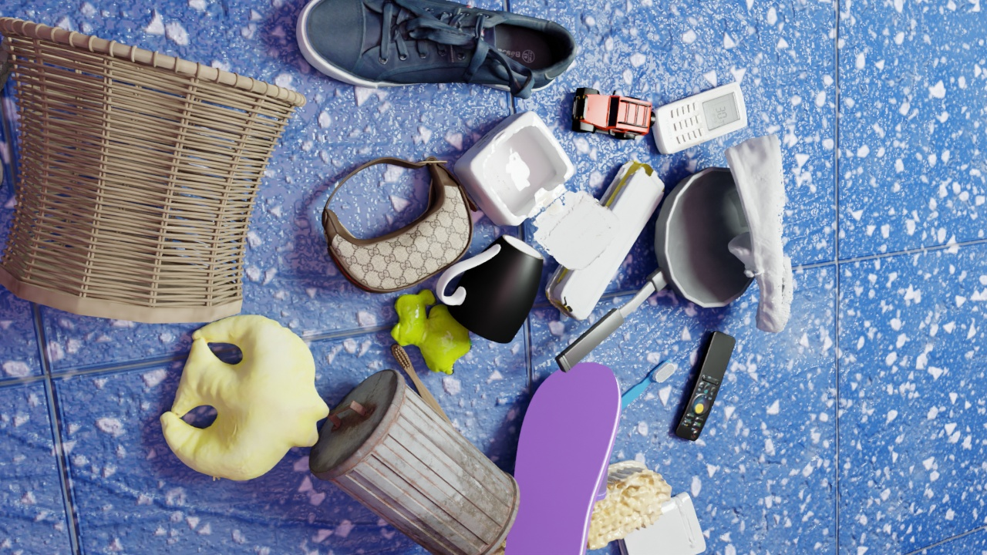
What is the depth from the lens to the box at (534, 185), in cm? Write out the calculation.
Opposite edges: (486, 134), (590, 263)
Physical size parallel to the image plane ~ 18.8 cm
Size in pixels = sqrt((590 - 486)**2 + (263 - 134)**2) = 166 px
Focal length ~ 710 px
Distance from the camera = focal length * physical size / size in pixels = 710 * 18.8 / 166 = 80.4 cm
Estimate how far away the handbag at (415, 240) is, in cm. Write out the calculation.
Opposite edges: (321, 223), (473, 223)
Physical size parallel to the image plane ~ 16.2 cm
Size in pixels = 473 - 321 = 152 px
Distance from the camera = focal length * physical size / size in pixels = 710 * 16.2 / 152 = 75.7 cm
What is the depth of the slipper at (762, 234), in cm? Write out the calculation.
Opposite edges: (750, 138), (767, 331)
Physical size parallel to the image plane ~ 23.8 cm
Size in pixels = sqrt((767 - 750)**2 + (331 - 138)**2) = 194 px
Distance from the camera = focal length * physical size / size in pixels = 710 * 23.8 / 194 = 87.1 cm
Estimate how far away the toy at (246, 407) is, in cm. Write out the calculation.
Opposite edges: (162, 414), (328, 414)
Physical size parallel to the image plane ~ 16.7 cm
Size in pixels = 328 - 162 = 166 px
Distance from the camera = focal length * physical size / size in pixels = 710 * 16.7 / 166 = 71.4 cm
